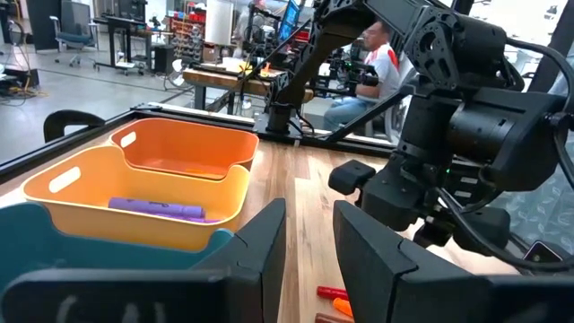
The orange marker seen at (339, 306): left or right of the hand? right
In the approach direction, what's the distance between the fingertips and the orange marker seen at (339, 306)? 0.138m
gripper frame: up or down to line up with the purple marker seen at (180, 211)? down
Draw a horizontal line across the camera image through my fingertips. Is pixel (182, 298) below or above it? below
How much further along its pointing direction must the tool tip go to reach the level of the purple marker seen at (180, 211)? 0.226m
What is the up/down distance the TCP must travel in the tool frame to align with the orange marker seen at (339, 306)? 0.190m down
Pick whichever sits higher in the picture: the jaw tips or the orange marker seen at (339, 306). the jaw tips
